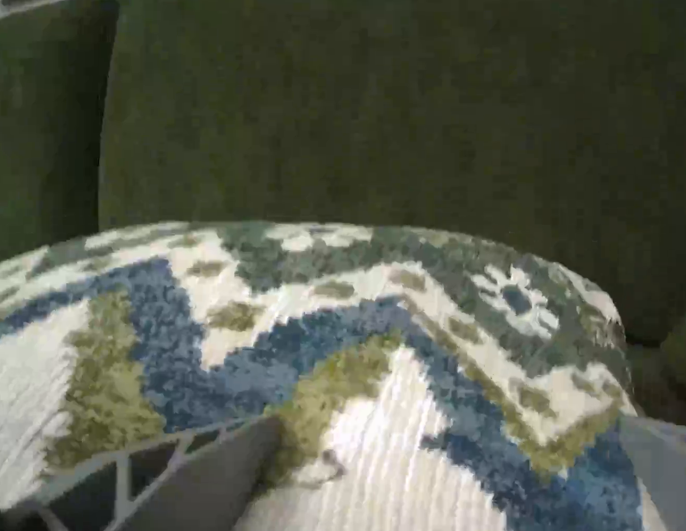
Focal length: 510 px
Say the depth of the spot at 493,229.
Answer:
52.5 centimetres
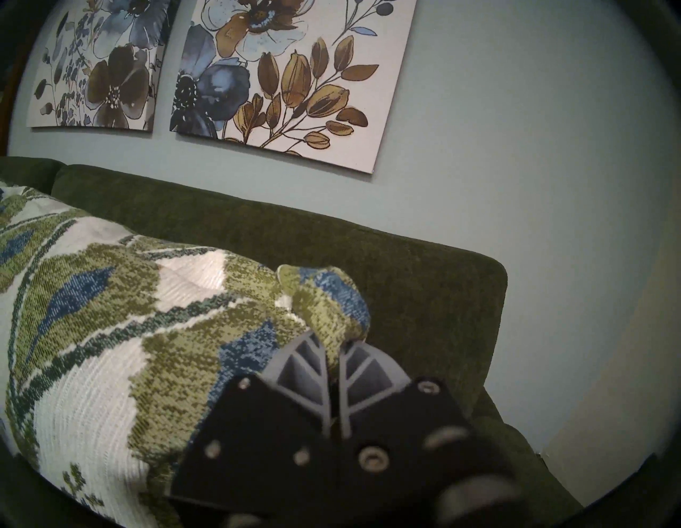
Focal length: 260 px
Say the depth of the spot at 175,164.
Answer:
74.9 centimetres
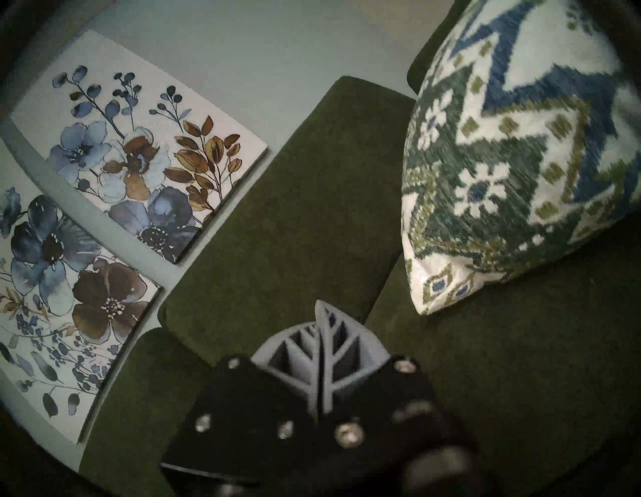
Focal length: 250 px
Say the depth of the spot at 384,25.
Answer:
132.5 centimetres
